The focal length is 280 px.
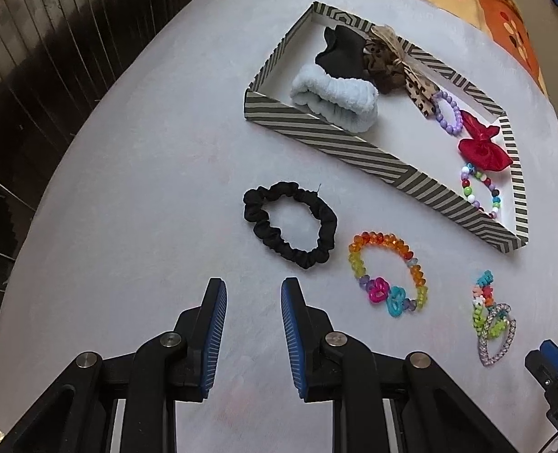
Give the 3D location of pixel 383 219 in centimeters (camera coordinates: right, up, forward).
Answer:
(9.0, 0.5, 22.9)

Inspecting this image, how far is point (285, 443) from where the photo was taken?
0.158m

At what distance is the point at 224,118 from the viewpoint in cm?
23.2

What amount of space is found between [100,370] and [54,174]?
0.687 ft

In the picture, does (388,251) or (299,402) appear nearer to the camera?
(299,402)

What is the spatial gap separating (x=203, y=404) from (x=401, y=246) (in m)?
0.194

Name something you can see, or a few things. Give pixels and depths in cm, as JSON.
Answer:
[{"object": "matte white table", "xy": [127, 191], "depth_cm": 19.5}, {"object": "striped cardboard tray", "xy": [346, 144], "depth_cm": 21.6}]

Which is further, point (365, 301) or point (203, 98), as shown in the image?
point (203, 98)

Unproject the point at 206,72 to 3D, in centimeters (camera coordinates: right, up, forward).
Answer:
(-7.2, 15.7, 24.8)

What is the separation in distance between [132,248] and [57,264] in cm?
6.8

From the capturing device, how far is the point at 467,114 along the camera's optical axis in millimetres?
297

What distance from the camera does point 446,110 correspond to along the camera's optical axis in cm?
30.7

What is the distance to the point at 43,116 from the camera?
0.236m

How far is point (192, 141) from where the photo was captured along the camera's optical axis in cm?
21.9

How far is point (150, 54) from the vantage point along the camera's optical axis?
9.62 inches

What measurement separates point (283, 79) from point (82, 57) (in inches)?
10.95

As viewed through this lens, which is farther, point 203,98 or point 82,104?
point 82,104

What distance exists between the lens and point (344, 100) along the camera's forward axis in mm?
217
